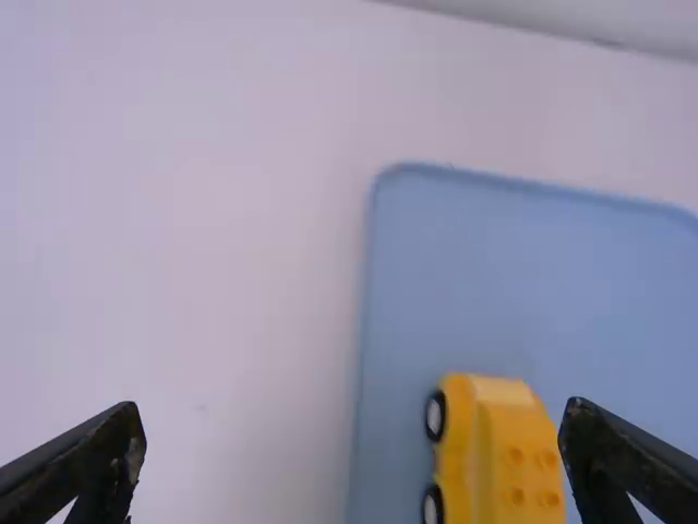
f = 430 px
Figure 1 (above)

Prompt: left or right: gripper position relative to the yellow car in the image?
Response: left

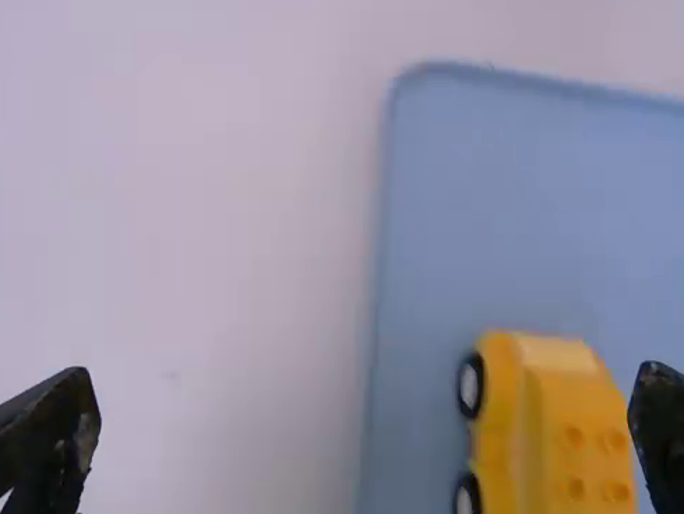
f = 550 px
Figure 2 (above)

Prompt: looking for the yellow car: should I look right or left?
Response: right

